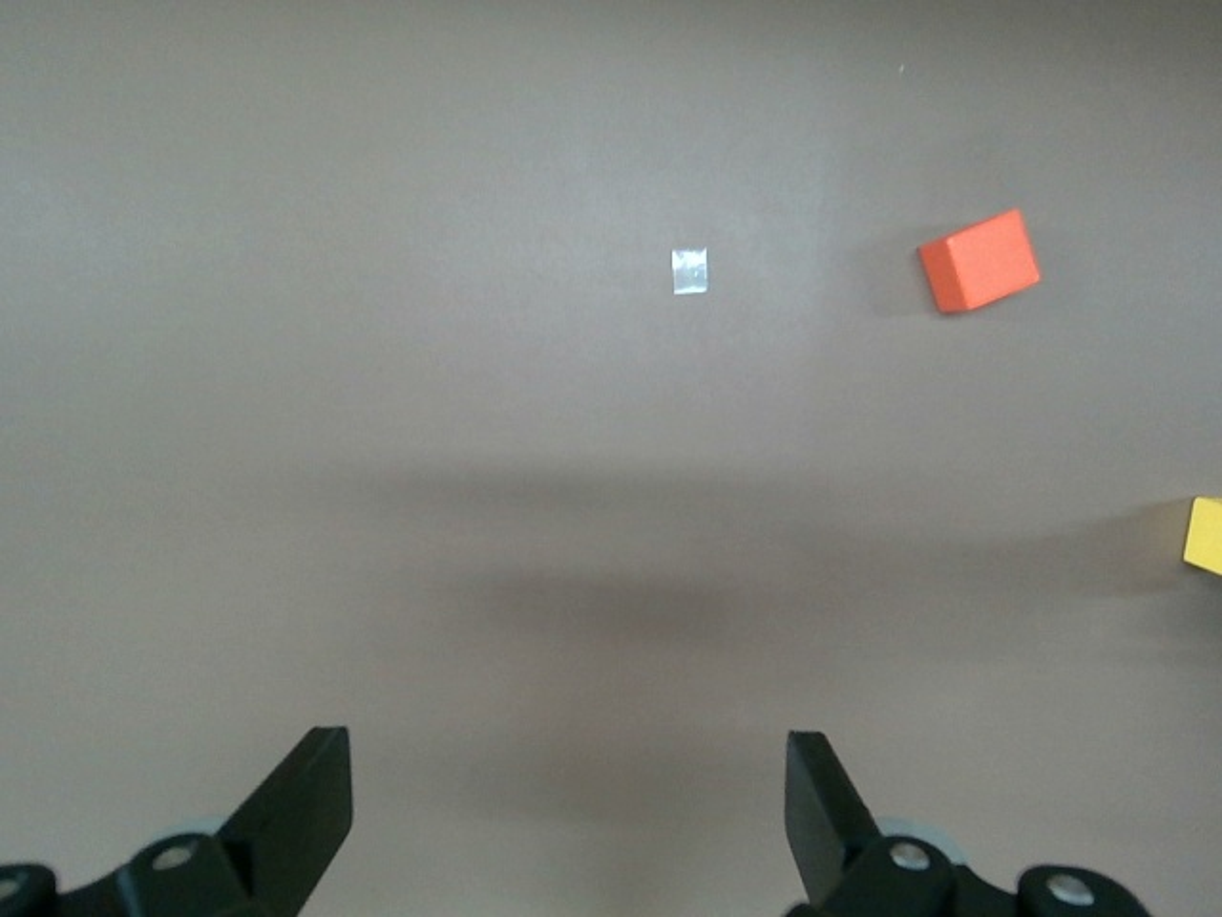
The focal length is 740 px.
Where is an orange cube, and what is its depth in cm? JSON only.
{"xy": [982, 262], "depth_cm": 47.2}
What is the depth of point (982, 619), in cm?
56.4
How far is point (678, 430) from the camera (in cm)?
54.3
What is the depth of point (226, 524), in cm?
56.4
